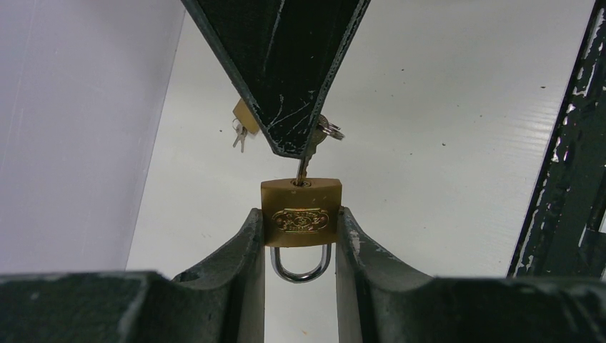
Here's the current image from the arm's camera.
- Were the two exactly the same model, which would appear tinier in this gripper's view, the key at <241, 130> or the brass padlock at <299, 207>?
= the key
- With depth measured from the camera, does `depth(the key at <241, 130>) < depth(the brass padlock)` hold?
= no
